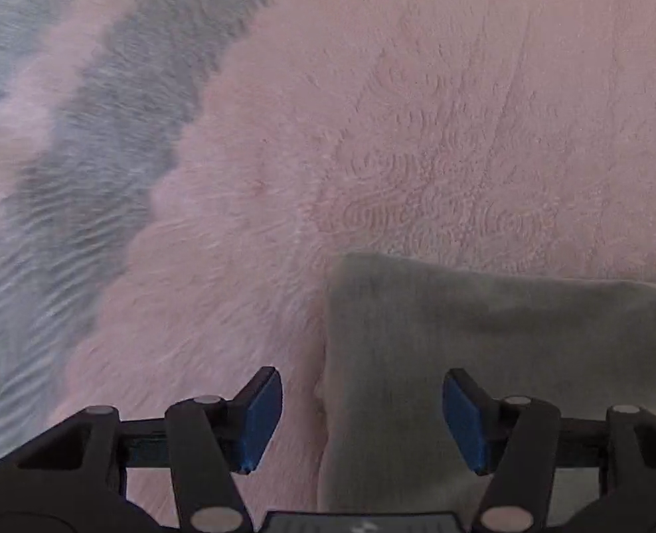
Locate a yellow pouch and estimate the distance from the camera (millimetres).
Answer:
I can't find the yellow pouch in this picture.
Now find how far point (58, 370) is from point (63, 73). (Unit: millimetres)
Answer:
Around 156 millimeters.
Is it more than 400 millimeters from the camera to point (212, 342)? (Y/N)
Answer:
N.
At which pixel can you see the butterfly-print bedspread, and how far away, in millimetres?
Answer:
I can't spot any butterfly-print bedspread.
